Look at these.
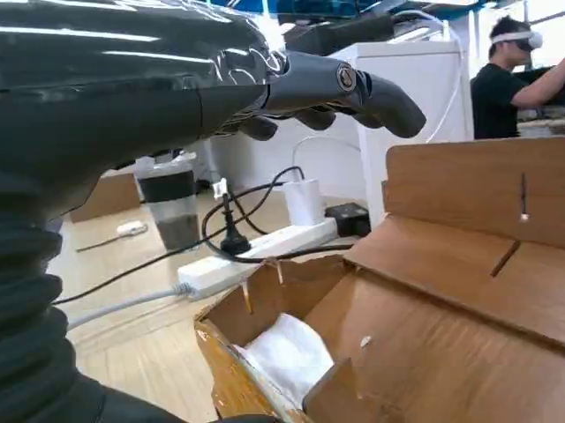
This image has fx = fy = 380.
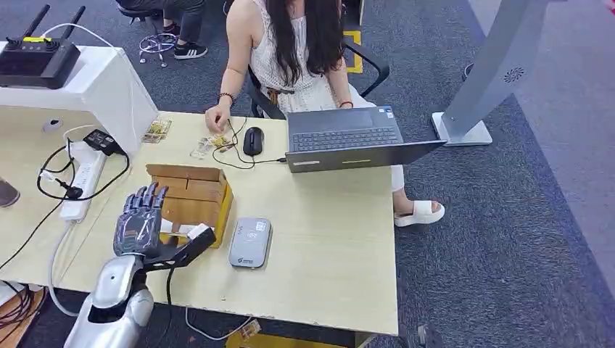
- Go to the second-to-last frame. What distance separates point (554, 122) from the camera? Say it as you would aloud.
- One hundred sixty-one centimetres.
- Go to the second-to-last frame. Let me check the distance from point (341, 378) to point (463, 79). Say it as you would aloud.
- Forty-eight centimetres.
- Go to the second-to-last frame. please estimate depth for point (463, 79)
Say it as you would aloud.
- Forty-nine centimetres.
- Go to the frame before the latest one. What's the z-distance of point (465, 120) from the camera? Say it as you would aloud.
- Fifty centimetres.
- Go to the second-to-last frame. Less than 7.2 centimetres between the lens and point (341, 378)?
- No.
